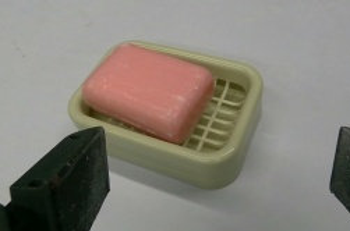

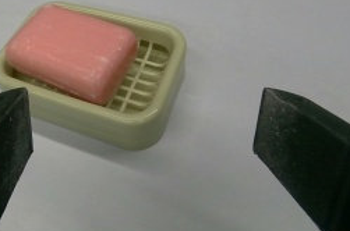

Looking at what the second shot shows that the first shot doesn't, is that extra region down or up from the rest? Down
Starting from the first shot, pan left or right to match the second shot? Right
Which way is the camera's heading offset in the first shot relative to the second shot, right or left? Left
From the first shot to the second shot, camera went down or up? Down
